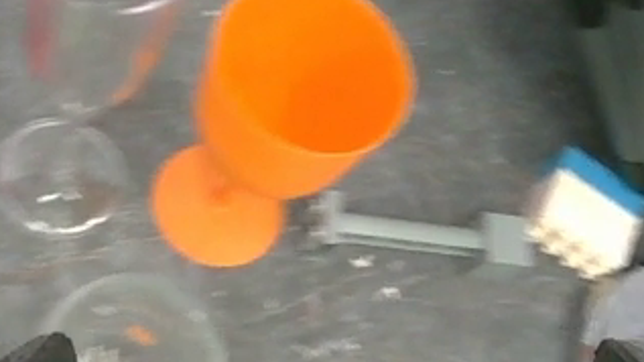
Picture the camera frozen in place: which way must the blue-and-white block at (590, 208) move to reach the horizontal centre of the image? left
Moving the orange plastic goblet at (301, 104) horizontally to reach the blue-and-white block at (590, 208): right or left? right
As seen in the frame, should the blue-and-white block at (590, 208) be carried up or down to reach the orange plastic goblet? up
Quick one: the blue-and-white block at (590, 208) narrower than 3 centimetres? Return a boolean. False
